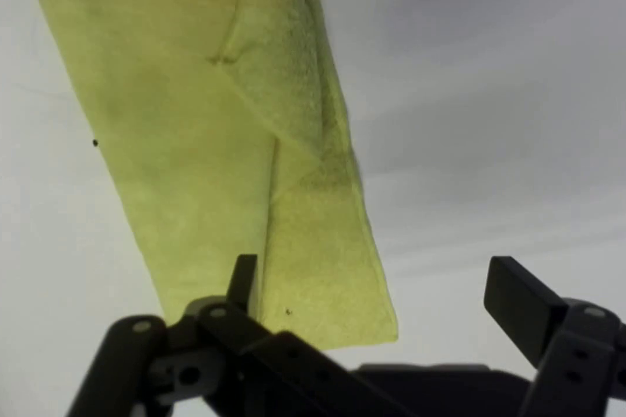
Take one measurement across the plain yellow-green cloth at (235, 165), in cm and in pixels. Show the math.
Actual span ≈ 15.0 cm
Endpoints: (119, 193), (349, 138)
Span in pixels = sqrt((349 - 119)^2 + (193 - 138)^2) = 236 px
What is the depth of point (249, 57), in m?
0.221
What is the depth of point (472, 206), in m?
0.279
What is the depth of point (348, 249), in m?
0.297
